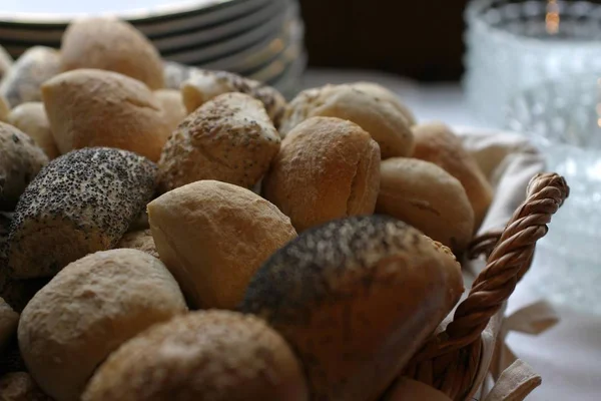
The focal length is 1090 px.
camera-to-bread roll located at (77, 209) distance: 485 millimetres
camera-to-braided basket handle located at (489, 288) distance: 454 millimetres
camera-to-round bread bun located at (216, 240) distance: 456 millimetres
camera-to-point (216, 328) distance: 399 millimetres
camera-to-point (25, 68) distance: 639 millimetres
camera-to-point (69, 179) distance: 496 millimetres
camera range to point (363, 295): 412 millimetres
